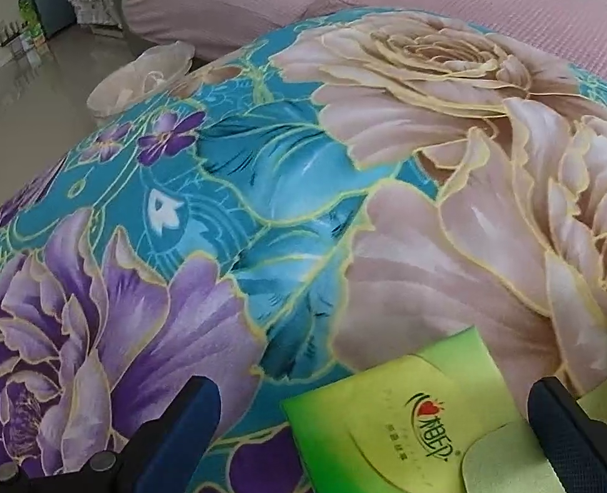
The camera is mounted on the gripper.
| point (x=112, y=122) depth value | 25 cm. |
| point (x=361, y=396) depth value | 10 cm. |
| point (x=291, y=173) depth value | 18 cm. |
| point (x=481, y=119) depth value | 19 cm. |
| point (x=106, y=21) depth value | 183 cm. |
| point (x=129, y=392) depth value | 13 cm. |
